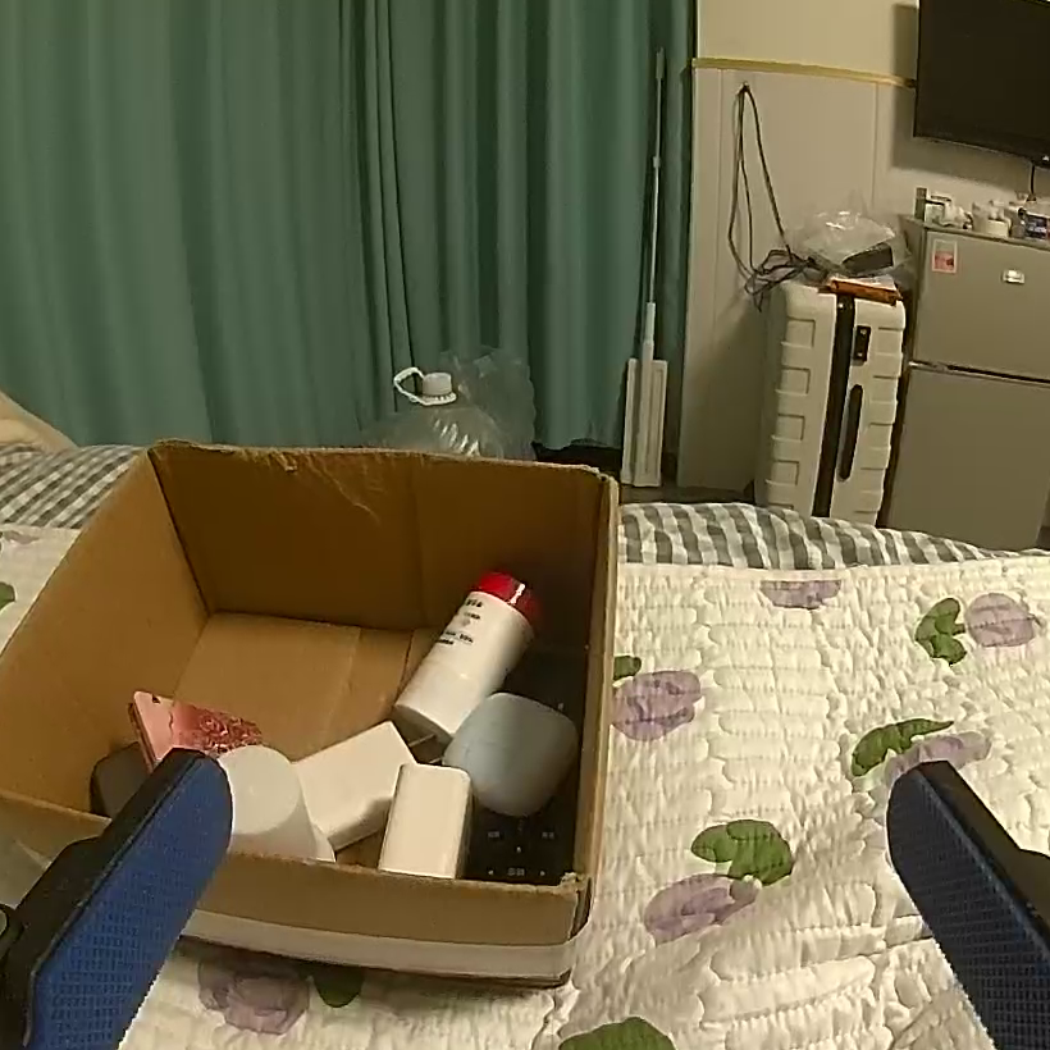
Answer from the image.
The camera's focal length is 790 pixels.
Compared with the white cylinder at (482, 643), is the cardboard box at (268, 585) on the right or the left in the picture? left
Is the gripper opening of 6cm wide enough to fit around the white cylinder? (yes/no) yes
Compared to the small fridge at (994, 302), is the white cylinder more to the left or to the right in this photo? left
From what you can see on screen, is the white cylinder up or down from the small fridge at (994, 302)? down
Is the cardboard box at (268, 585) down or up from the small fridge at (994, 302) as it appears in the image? down
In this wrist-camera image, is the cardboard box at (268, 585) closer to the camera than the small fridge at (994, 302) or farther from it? closer
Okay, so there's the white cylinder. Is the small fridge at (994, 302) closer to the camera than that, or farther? farther
